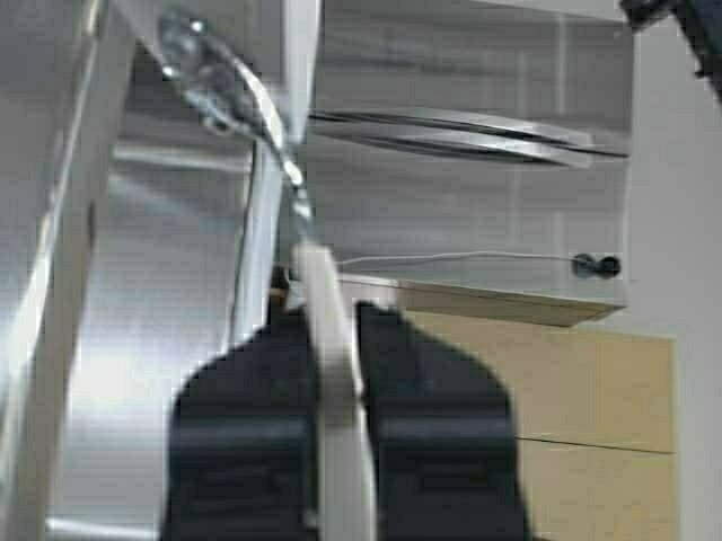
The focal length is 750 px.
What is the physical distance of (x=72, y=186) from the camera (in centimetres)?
29.7

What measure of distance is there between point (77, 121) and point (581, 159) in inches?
66.63

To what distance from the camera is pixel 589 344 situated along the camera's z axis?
2.052 meters

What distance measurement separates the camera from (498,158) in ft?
6.067

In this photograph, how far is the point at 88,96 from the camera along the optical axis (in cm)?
30.3

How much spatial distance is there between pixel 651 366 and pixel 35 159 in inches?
78.56

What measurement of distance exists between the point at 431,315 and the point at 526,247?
14.31 inches

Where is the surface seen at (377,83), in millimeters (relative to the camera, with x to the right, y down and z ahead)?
(35, -523, 1871)

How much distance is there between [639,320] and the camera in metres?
2.165

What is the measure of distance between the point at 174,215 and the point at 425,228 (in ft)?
3.926

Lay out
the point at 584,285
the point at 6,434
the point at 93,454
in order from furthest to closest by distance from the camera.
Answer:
1. the point at 584,285
2. the point at 93,454
3. the point at 6,434

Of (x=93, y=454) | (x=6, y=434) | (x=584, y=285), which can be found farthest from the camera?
(x=584, y=285)

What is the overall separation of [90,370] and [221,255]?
0.491ft

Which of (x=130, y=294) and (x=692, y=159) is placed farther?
(x=692, y=159)

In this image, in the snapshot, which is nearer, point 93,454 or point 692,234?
point 93,454

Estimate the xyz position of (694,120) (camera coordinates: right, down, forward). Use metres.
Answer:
(1.022, -0.536, 2.314)

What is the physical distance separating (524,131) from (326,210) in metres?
0.519

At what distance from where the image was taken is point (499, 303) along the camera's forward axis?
1.882 m

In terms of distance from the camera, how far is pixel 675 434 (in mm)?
2014

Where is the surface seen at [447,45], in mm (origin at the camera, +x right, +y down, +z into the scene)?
(212, -628, 1897)

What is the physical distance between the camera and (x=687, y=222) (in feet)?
7.352

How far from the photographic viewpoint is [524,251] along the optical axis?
71.11 inches

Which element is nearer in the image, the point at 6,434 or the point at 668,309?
the point at 6,434
